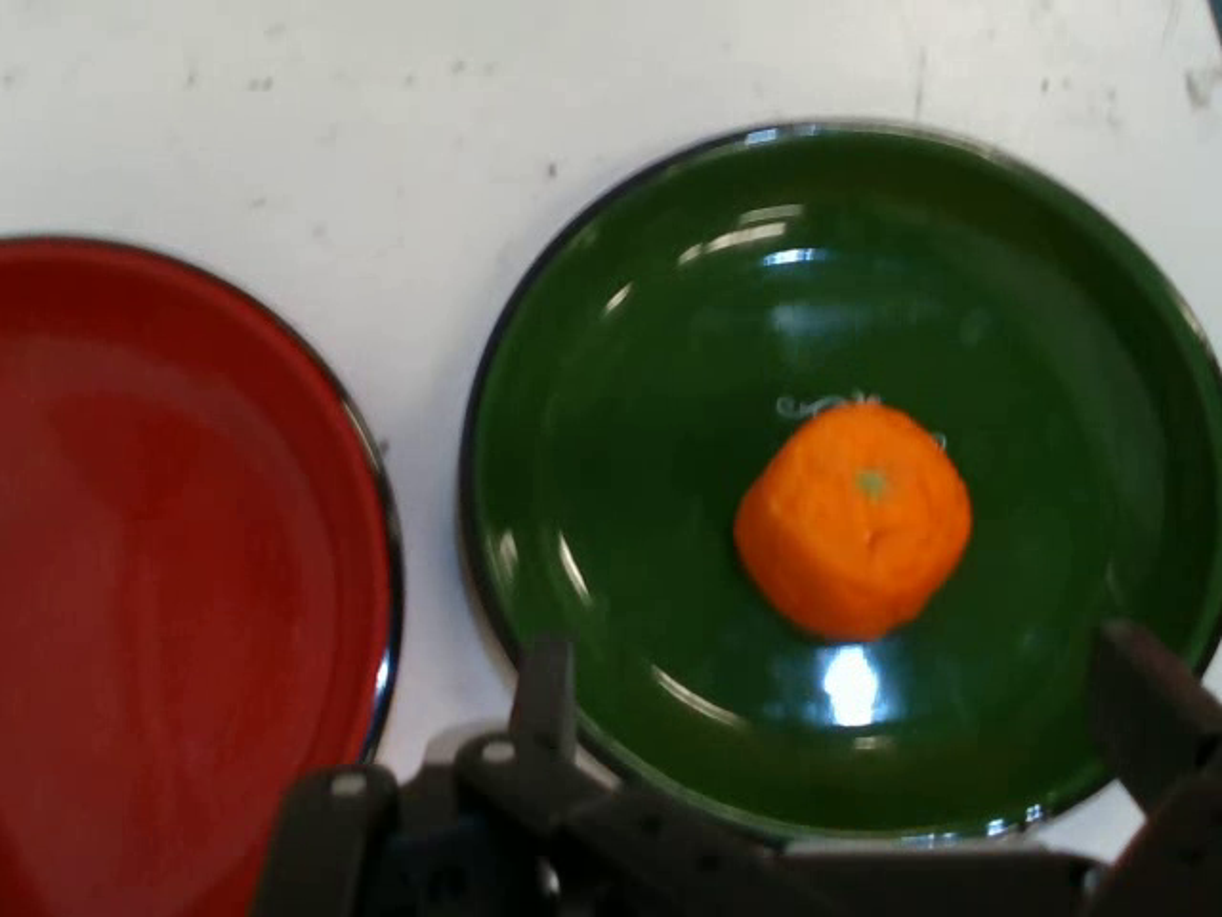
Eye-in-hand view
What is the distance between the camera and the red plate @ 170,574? It's about 36.1 centimeters away.
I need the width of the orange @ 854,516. Close to 5.7 centimeters.
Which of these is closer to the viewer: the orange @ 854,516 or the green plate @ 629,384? The orange is in front.
